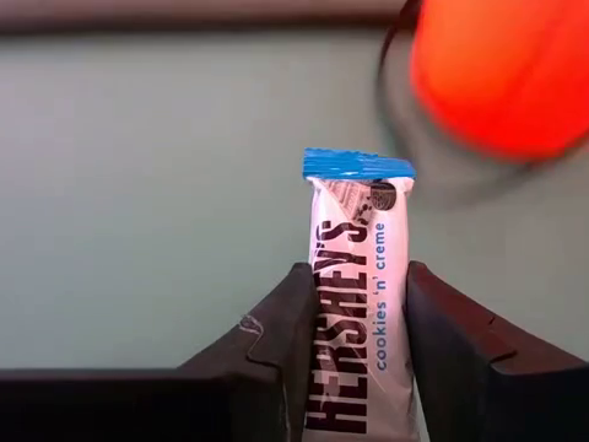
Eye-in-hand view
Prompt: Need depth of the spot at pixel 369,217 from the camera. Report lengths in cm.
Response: It's about 10.1 centimetres away.

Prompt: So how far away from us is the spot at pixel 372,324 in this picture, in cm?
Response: Looks like 9.1 centimetres.

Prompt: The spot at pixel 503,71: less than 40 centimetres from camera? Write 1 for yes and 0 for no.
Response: 1

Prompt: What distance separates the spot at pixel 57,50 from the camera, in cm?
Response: That's 31.9 centimetres.

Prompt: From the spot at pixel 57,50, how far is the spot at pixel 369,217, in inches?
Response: 12.7 inches or so.

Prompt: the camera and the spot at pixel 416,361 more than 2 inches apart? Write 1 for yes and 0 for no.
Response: 1

